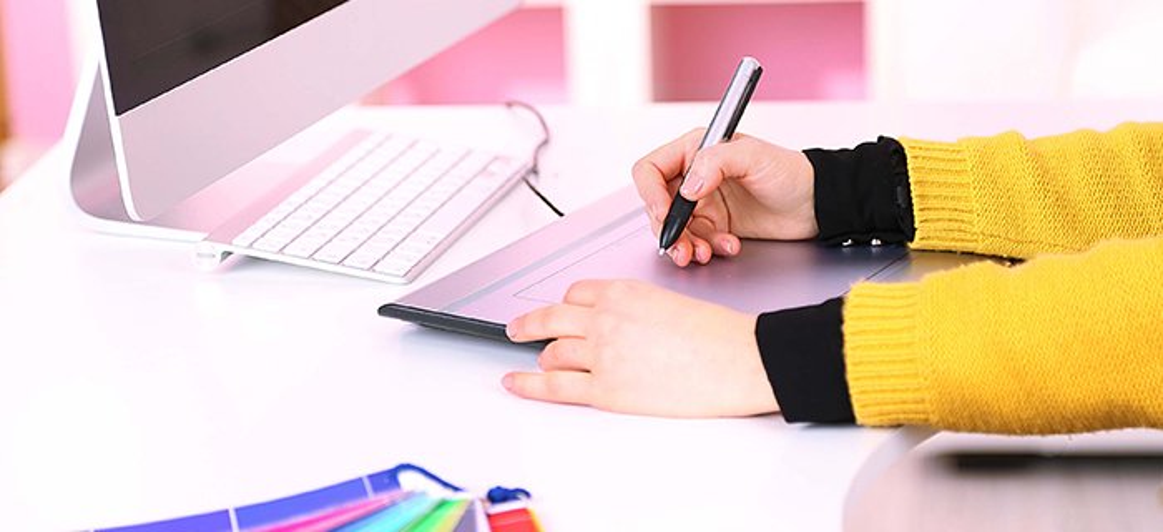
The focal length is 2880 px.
Question: Out of the monitor stand and the ribbed cuff at <884, 354>, which is closer in?
A: the monitor stand
B: the ribbed cuff
Answer: B

Question: Please tell me the depth of the stylus pen as seen from the camera.
A: 1.99 m
B: 3.34 m
C: 5.61 m
Answer: A

Question: Need the stylus pen's length.
A: 0.26 m
B: 0.15 m
Answer: B

Question: Length of the graphics tablet?
A: 0.27 m
B: 0.60 m
C: 0.90 m
D: 0.40 m
Answer: D

Question: what is distance of the graphics tablet to the camera
A: 1.95 m
B: 4.14 m
Answer: A

Question: The stylus pen less wide than 0.03 m?
A: No
B: Yes
Answer: B

Question: Distance of the white keyboard from the lens?
A: 2.10 m
B: 3.43 m
Answer: A

